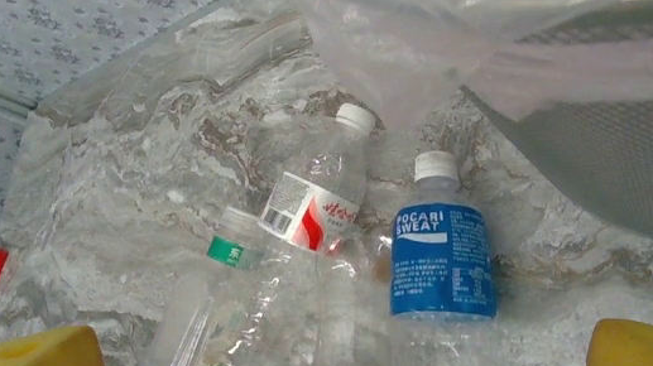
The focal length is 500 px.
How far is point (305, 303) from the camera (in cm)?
41.6
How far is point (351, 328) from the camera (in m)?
0.385
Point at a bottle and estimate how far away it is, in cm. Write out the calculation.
Pixel: (442, 285)
Edges: (391, 309), (496, 305)
Size in the image = √((496 - 391)² + (309 - 305)²) = 105 px
Physical size ≈ 6.4 cm
Distance from the camera = focal length × physical size / size in the image = 500 × 6.4 / 105 = 30.5 cm
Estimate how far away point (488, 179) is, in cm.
36.5
